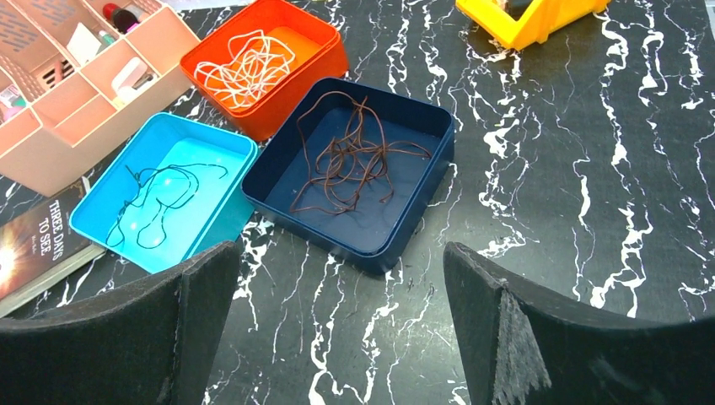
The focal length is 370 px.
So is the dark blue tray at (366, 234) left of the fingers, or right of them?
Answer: right
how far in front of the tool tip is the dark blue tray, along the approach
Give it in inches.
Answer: 6.0
